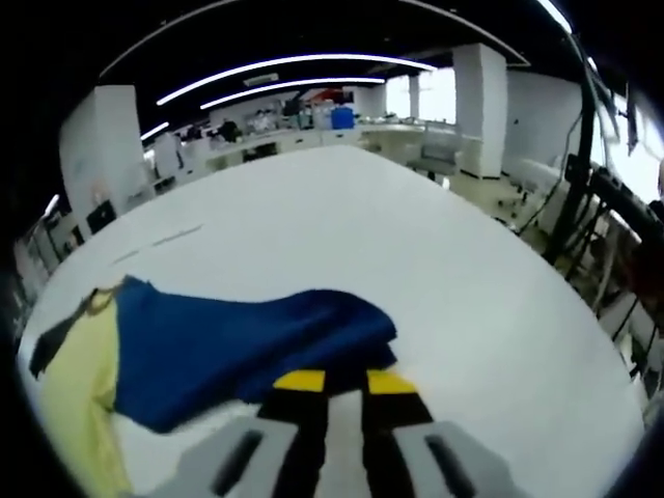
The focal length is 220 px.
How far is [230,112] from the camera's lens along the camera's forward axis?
4.665 metres

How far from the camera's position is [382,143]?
261.8cm

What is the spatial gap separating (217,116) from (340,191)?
7.210 metres

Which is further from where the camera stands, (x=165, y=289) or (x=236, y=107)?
(x=236, y=107)

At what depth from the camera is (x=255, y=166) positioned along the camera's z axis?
2.235ft

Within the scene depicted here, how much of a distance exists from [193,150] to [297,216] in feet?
7.331

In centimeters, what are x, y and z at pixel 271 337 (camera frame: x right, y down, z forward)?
(-4.6, 4.4, 13.2)

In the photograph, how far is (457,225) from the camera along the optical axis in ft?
0.823

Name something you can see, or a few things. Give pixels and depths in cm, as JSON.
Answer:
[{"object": "blue sleeve", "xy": [238, 337], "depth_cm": 13.9}]

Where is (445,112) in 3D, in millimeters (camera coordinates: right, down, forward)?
(2332, -3532, 3547)

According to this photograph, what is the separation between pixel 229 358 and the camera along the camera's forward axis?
0.123 m

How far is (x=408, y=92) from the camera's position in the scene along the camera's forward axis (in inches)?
168.18

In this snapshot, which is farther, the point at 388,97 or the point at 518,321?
the point at 388,97

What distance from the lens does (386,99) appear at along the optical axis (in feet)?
16.765

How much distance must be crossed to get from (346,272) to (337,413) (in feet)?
0.402

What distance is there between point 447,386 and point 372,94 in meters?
7.683

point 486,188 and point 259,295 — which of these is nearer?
point 259,295

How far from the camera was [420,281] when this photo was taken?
0.180m
